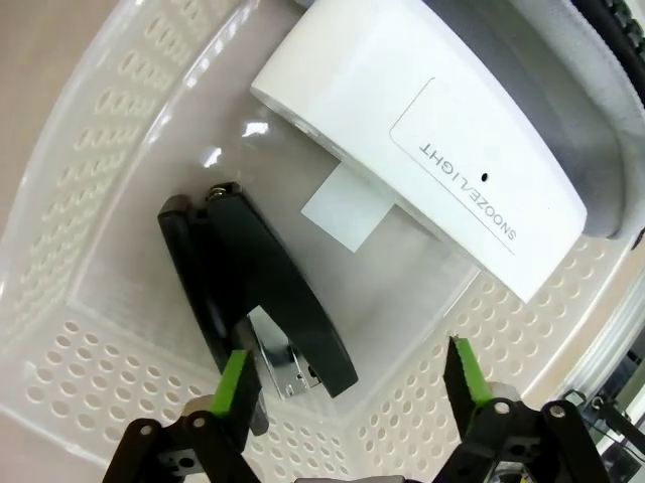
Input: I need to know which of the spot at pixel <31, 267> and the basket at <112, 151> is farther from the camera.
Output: Between the spot at pixel <31, 267> and the basket at <112, 151>, the one lying at greater depth is the basket at <112, 151>.
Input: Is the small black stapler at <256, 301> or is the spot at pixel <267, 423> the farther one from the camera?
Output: Of the small black stapler at <256, 301> and the spot at pixel <267, 423>, the one farther from the camera is the spot at pixel <267, 423>.
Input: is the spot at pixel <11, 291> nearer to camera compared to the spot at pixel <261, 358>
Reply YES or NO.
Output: YES
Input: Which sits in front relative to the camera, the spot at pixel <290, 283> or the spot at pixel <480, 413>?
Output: In this photo, of the spot at pixel <290, 283> and the spot at pixel <480, 413>, the one closer to the camera is the spot at pixel <480, 413>.
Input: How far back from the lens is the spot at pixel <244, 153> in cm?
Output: In this image, the depth of the spot at pixel <244, 153> is roughly 15.5 cm.
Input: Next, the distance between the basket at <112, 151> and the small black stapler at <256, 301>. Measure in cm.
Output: The real-world distance between the basket at <112, 151> and the small black stapler at <256, 301> is approximately 8.5 cm.
